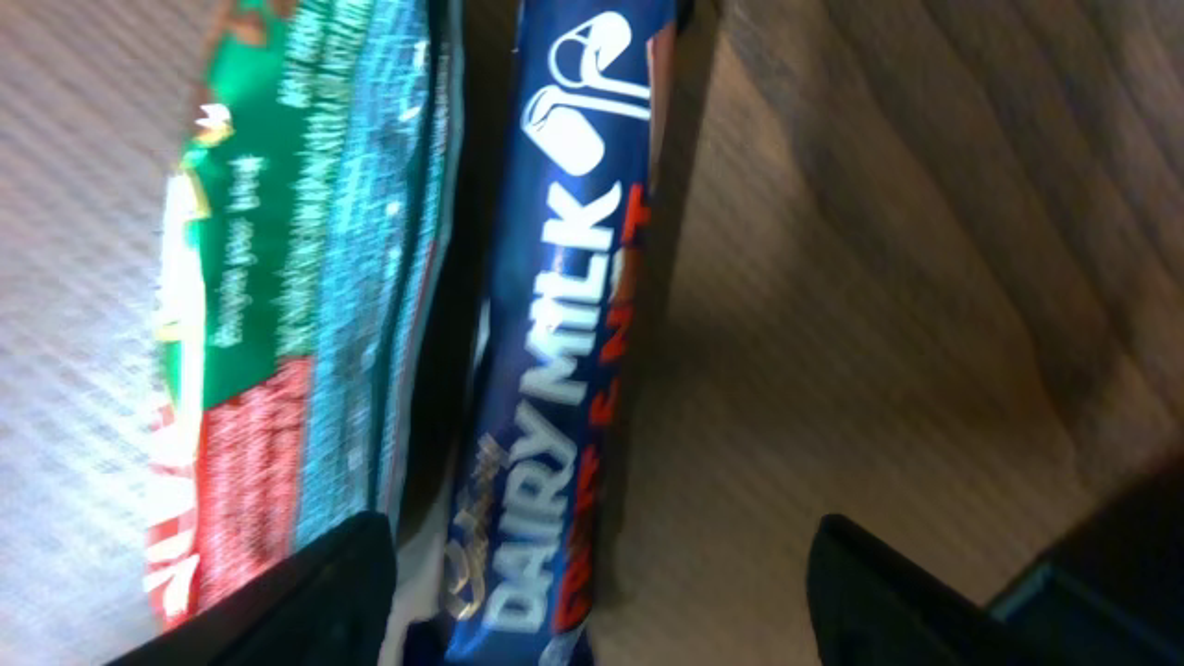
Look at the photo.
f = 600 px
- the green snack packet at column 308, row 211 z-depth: 3.2 inches
